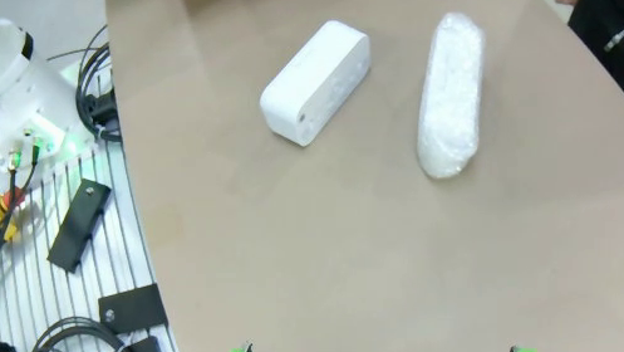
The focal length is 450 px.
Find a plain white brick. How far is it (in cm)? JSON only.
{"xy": [317, 82], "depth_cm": 43.7}
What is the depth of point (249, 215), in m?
0.469
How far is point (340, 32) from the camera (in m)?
0.459
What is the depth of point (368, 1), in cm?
56.8
